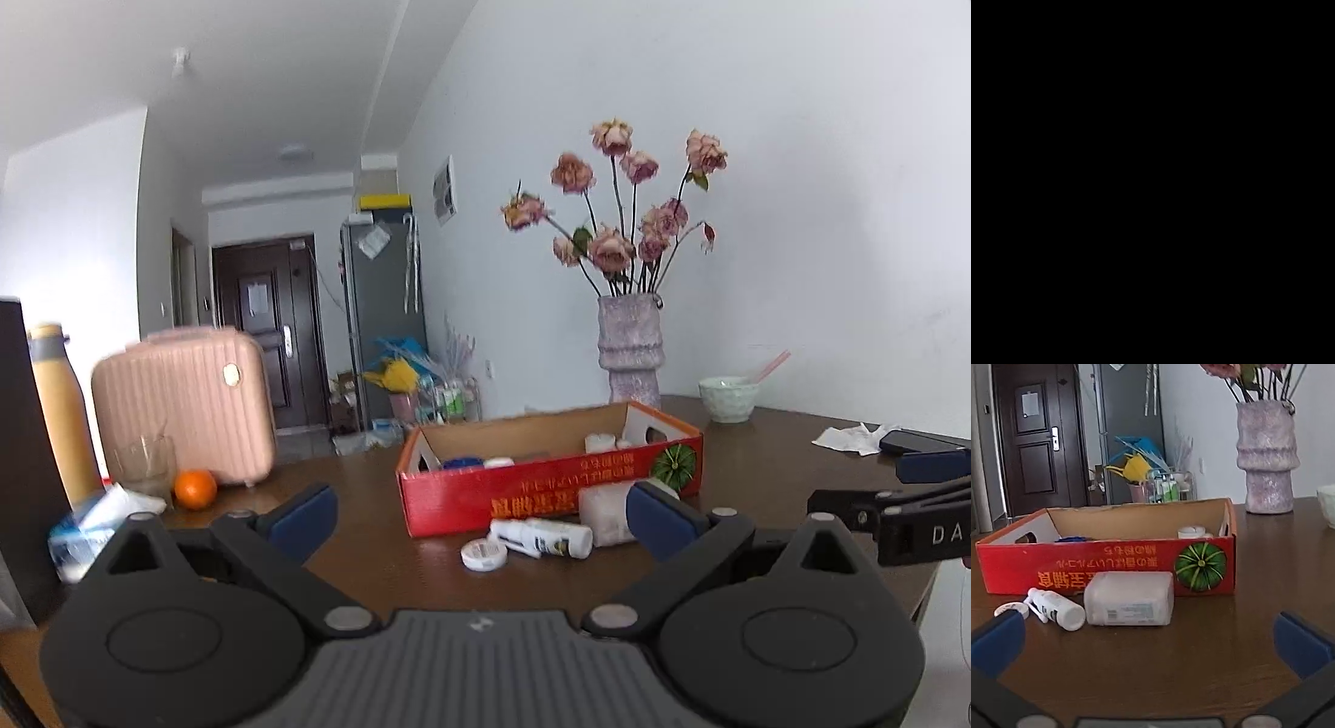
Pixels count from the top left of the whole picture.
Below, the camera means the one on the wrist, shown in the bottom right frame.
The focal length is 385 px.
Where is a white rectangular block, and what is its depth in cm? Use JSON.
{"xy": [1128, 598], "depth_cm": 36.8}
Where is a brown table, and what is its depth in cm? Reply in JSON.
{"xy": [1329, 605], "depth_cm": 37.3}
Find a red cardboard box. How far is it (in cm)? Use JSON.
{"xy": [1106, 566], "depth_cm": 44.3}
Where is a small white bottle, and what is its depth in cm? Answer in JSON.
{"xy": [1056, 609], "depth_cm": 37.9}
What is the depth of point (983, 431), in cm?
424.7
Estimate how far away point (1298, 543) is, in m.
0.592
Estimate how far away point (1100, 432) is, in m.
3.316
